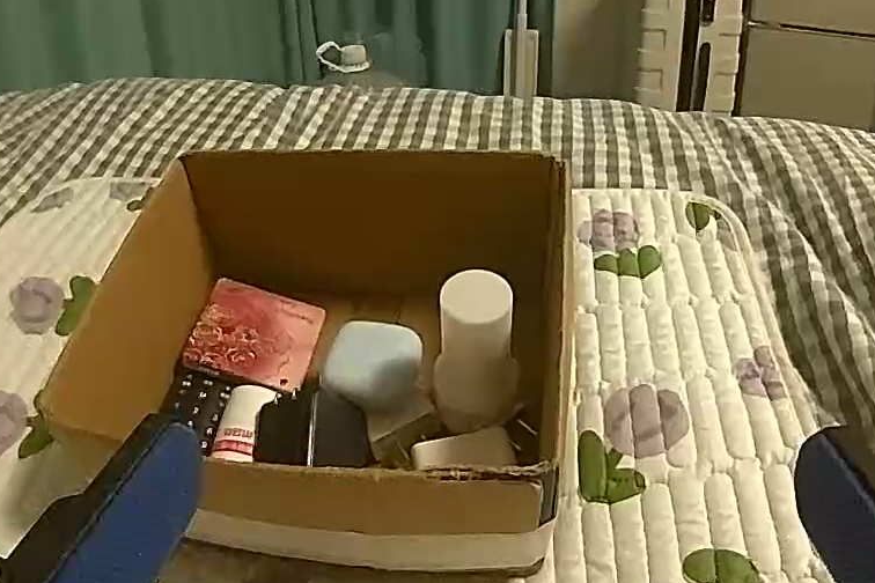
> Is the upright white bottle too wide to be grasped by fingers that can open only to 60 millimetres? Return JSON.
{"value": false}
> To get the open cardboard box at x=376, y=500 to the upright white bottle, which way does it have to go in the frame: down or up? Return JSON.
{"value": "up"}
> What displacement of the upright white bottle at x=473, y=344, in camera-frame left/right, up/down and forward/back, would make it coincide with the pale blue case at x=370, y=362? Measure in mm. Positive means right and up and forward. Return JSON.
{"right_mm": -53, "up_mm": -16, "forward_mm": 33}
